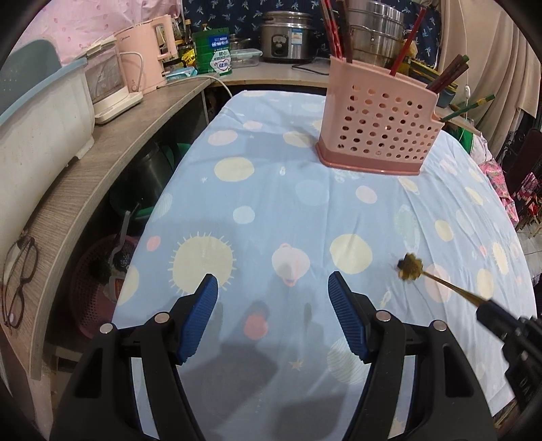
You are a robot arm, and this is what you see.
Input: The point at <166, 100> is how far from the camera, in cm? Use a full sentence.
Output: The estimated depth of the point at <166, 100> from the camera is 37.7cm.
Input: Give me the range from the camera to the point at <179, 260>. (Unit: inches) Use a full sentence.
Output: The z-distance from the camera to the point at <179, 260> is 7.4in.
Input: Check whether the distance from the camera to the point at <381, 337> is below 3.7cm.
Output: No
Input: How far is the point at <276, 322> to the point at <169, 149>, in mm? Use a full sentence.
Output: The direct distance between the point at <276, 322> and the point at <169, 149> works out to 607mm.
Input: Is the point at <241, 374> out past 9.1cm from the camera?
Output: Yes
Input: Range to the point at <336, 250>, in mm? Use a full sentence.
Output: The point at <336, 250> has a depth from the camera of 198mm.
